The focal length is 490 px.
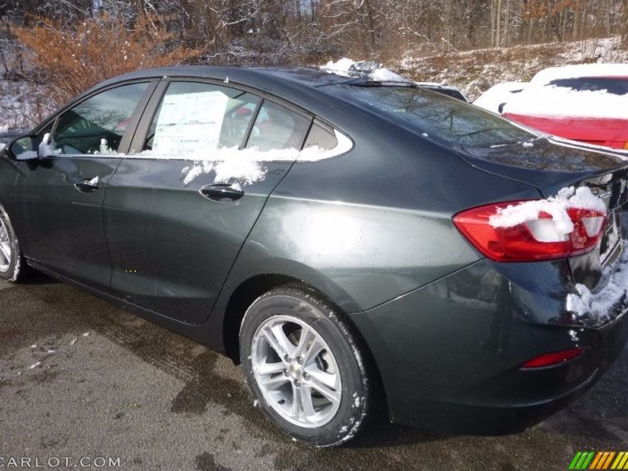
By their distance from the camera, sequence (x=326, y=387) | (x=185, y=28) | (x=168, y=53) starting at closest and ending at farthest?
(x=326, y=387), (x=168, y=53), (x=185, y=28)

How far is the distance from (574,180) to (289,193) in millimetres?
1059

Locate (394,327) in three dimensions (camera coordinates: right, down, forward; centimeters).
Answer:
(29, 33, 175)

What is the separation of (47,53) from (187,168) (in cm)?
1065

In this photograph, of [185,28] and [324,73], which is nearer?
[324,73]

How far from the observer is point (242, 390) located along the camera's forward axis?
2.49 metres

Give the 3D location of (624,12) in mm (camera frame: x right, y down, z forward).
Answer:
(14267, -10265, 22387)

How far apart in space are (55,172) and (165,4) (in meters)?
19.3

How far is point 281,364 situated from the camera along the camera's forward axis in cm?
214

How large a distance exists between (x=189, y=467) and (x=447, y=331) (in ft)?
3.89

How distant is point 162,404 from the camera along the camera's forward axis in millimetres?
2372

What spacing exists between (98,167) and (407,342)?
1.99 m

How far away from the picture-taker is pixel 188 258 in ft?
7.53

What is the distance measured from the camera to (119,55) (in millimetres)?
11124

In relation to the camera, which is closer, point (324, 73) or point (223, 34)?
point (324, 73)

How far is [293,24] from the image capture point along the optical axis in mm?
27616

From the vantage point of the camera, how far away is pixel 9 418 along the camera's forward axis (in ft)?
7.40

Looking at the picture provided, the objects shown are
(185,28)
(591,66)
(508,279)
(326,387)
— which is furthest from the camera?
(185,28)

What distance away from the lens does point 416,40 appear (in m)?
27.5

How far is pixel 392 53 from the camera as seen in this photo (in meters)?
26.1

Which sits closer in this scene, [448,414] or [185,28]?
[448,414]

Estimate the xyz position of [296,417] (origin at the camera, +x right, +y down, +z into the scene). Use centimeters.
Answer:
(-8, 78, 211)

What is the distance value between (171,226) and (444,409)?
4.74 ft
